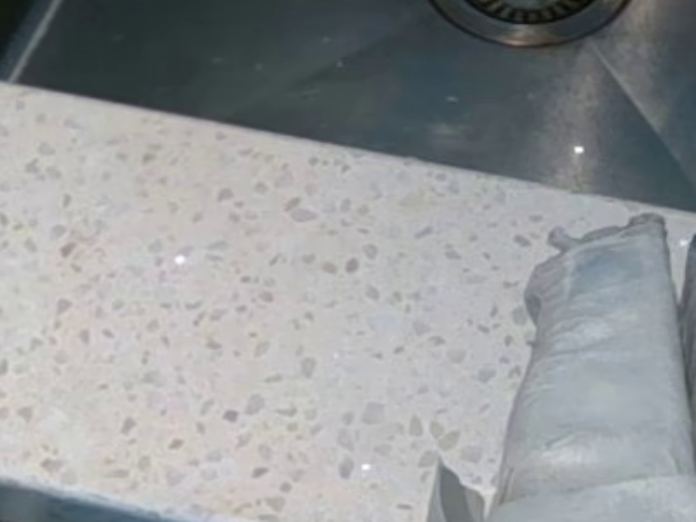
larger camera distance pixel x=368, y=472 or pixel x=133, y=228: pixel x=133, y=228
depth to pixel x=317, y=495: 23.9 centimeters
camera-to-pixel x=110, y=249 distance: 28.2 centimeters
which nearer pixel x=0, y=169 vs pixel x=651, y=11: pixel x=0, y=169
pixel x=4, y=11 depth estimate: 60.6 centimeters
